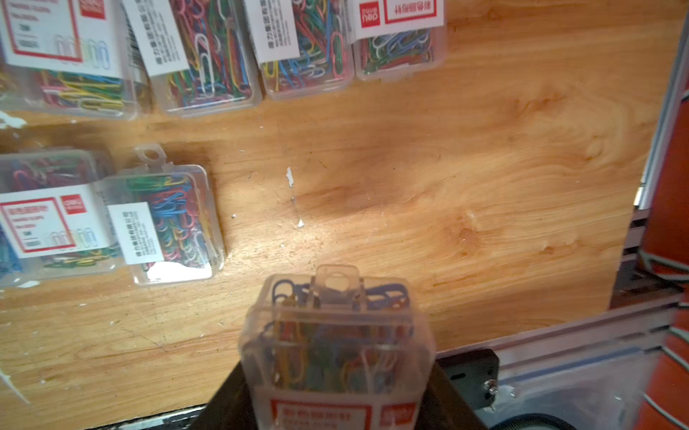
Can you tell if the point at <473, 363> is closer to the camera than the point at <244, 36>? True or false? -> False.
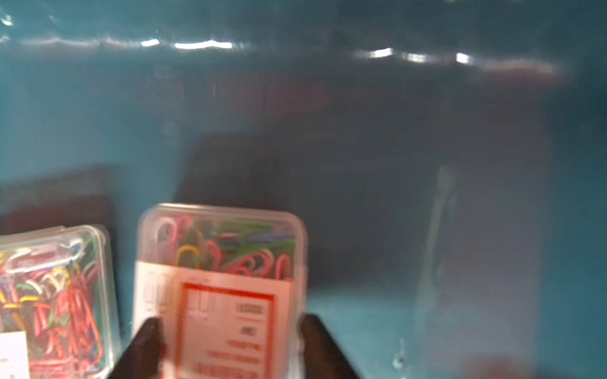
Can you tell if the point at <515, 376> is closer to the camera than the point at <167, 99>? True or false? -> False.
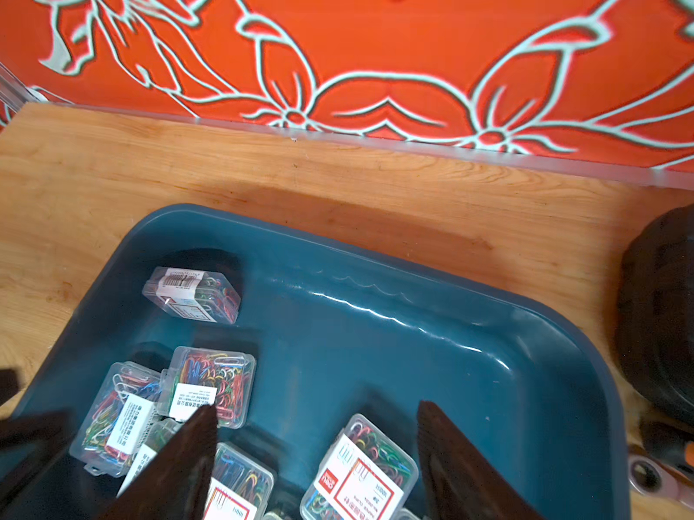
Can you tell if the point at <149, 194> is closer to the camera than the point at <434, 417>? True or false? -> False.
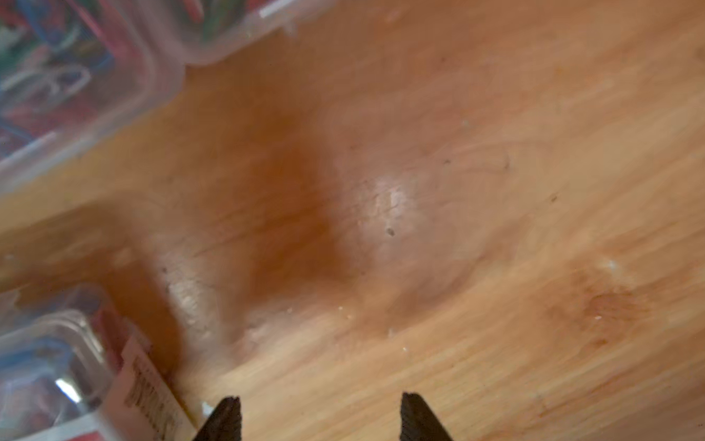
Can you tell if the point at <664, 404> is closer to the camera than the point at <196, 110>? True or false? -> False.
